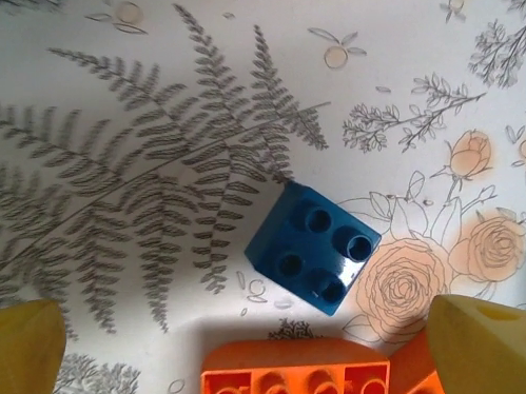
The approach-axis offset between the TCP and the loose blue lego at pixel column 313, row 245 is 0.036 m.
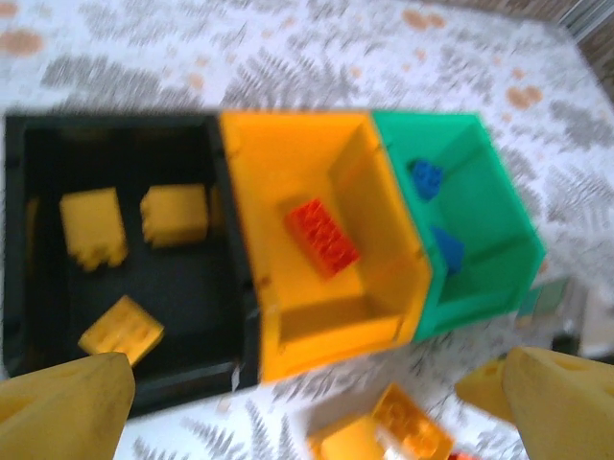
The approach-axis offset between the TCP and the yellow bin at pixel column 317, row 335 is 0.123 m.
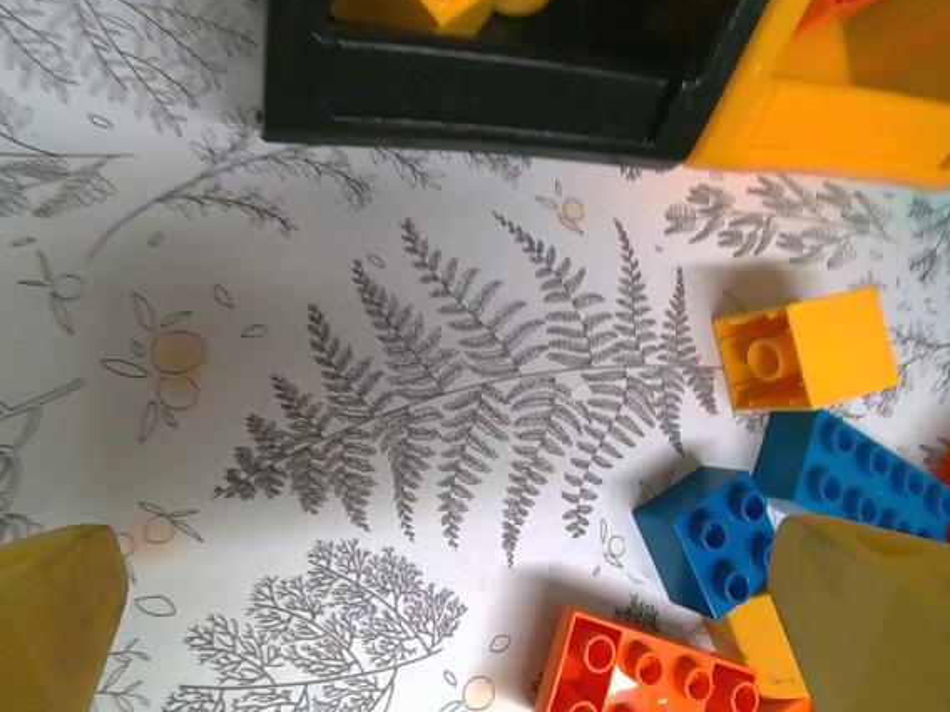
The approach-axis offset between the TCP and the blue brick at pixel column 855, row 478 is 0.092 m.
